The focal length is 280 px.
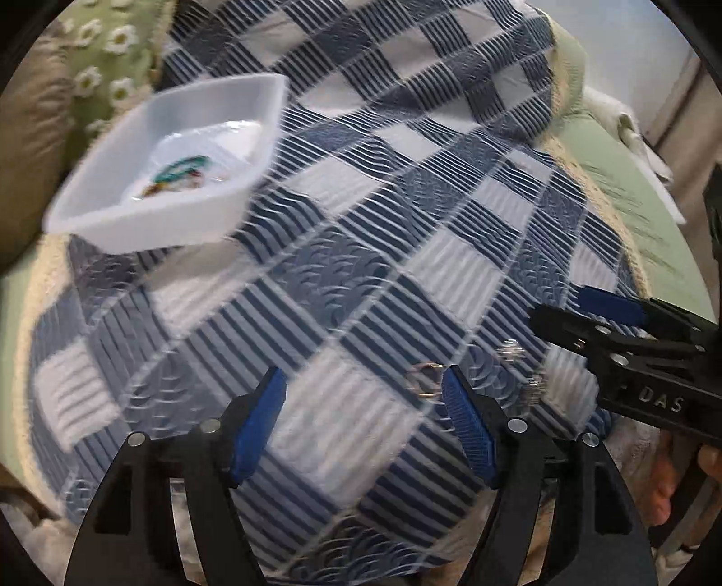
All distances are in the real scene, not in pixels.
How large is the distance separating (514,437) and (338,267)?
0.164 metres

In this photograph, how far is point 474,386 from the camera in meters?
0.176

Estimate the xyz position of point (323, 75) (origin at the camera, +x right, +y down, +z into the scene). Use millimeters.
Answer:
(-54, -335, 310)

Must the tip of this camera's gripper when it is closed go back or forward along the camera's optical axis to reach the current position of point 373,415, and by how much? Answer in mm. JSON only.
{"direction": "forward", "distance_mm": 27}

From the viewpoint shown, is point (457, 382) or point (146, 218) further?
point (146, 218)

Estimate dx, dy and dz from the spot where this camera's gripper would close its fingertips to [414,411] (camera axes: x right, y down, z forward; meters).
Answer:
(0.035, 0.035, 0.032)

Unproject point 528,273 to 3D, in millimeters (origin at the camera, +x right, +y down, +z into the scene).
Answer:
(165, -26, 236)

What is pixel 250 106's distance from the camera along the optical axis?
286 millimetres

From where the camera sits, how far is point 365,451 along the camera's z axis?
5.79 inches

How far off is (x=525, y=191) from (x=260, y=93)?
378 millimetres

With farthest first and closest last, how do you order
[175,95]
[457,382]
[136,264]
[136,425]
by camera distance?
[175,95] → [136,264] → [136,425] → [457,382]

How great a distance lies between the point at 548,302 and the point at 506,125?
1.182 feet

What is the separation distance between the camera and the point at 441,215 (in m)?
0.252

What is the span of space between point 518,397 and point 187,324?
0.801 feet

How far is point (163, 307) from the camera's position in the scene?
0.163 meters

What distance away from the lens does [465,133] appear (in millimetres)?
358

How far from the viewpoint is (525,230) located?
0.269 meters

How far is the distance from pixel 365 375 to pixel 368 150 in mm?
254

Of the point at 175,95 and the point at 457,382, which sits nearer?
the point at 457,382

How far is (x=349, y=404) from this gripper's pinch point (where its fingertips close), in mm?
41

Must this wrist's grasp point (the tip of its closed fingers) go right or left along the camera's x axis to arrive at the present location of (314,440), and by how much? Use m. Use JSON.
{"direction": "left", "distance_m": 0.026}

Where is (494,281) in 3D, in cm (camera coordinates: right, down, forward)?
(11.8, -1.6, 22.3)

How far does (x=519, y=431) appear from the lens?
0.067 m

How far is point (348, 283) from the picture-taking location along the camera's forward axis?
198mm

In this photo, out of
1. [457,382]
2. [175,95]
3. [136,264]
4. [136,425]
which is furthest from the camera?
[175,95]

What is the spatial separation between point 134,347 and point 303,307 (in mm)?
129

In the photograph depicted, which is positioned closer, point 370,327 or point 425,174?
point 370,327
